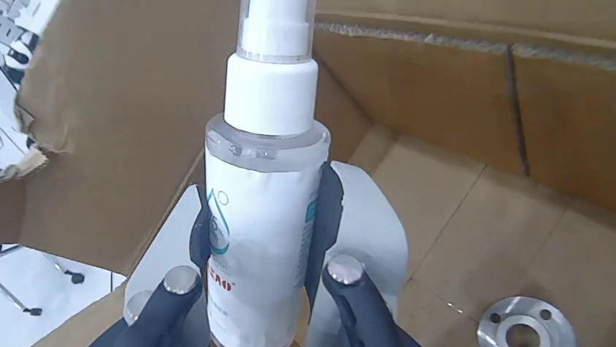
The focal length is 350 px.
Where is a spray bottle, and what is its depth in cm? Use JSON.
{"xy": [266, 150], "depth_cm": 9.8}
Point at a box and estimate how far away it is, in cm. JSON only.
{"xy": [532, 50], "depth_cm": 13.4}
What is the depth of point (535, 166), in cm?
22.5
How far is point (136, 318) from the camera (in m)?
0.079
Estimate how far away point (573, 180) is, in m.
0.209
